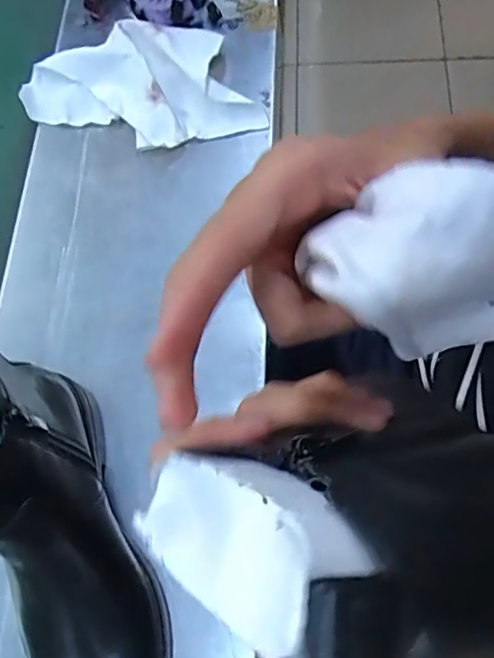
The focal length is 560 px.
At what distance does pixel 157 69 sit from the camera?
1.756 ft

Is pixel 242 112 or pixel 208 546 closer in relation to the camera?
pixel 208 546

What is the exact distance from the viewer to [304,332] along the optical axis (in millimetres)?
203

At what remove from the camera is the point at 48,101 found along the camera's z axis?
54.7 centimetres

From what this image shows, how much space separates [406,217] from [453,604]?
104 millimetres

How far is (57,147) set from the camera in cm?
53.7

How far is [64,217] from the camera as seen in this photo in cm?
50.6

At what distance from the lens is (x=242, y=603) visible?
0.385ft

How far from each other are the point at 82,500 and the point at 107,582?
0.159ft

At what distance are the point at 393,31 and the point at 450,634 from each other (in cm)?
179.9

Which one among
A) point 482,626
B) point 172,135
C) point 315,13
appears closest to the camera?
point 482,626

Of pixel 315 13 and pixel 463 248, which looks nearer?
pixel 463 248

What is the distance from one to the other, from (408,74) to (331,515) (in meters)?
1.592

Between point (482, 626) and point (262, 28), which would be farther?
point (262, 28)

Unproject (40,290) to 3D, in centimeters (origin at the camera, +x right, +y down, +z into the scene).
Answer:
(-17.4, -3.3, 47.6)

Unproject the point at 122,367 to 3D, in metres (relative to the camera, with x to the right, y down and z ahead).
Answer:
(-0.104, 0.032, 0.470)

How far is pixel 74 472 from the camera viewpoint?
343 mm

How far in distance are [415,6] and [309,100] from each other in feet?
1.734

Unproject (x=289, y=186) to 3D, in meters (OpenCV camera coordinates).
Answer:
(0.014, -0.046, 0.179)

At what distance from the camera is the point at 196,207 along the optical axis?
20.18 inches

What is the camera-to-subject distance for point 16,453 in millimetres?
302

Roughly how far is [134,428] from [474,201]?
0.368 meters

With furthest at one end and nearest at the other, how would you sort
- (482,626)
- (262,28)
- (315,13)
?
(315,13) > (262,28) > (482,626)
